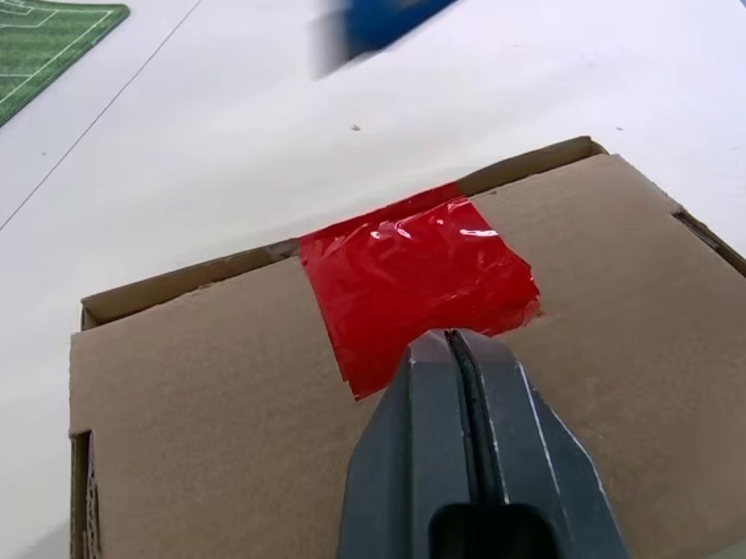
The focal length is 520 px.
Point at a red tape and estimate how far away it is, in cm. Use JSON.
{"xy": [419, 280], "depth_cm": 12.0}
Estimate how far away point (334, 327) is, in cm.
11.4
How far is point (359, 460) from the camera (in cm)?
6.7
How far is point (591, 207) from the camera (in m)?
0.132
